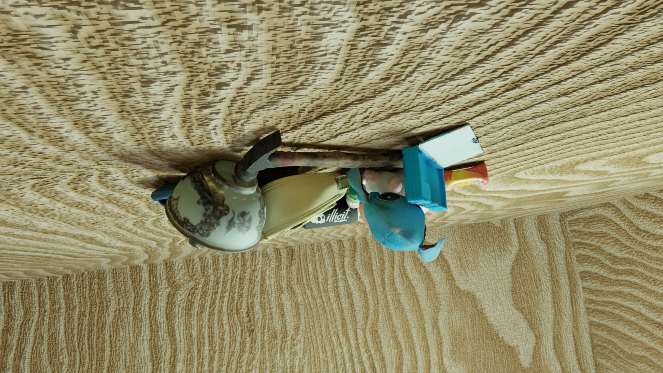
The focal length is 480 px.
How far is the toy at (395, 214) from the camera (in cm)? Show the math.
Edge pixels: (346, 175), (445, 240)
True size across the line of sight ≈ 22.2 cm
Size in the image = √((445 − 346)² + (240 − 175)²) = 118 px
Distance from the camera = focal length × true size ÷ size in the image = 480 × 22.2 ÷ 118 = 90.3 cm
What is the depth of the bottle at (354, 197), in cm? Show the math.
Edge pixels: (349, 186), (357, 208)
True size across the line of sight ≈ 5.2 cm
Size in the image = √((357 − 349)² + (208 − 186)²) = 23 px
Distance from the camera = focal length × true size ÷ size in the image = 480 × 5.2 ÷ 23 = 108.5 cm
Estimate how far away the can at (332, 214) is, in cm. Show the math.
Edge pixels: (303, 227), (346, 194)
True size across the line of sight ≈ 13.9 cm
Size in the image = √((346 − 303)² + (227 − 194)²) = 54 px
Distance from the camera = focal length × true size ÷ size in the image = 480 × 13.9 ÷ 54 = 123.6 cm
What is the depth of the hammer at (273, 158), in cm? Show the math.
Edge pixels: (233, 171), (401, 155)
True size across the line of sight ≈ 26.9 cm
Size in the image = √((401 − 233)² + (171 − 155)²) = 169 px
Distance from the camera = focal length × true size ÷ size in the image = 480 × 26.9 ÷ 169 = 76.4 cm
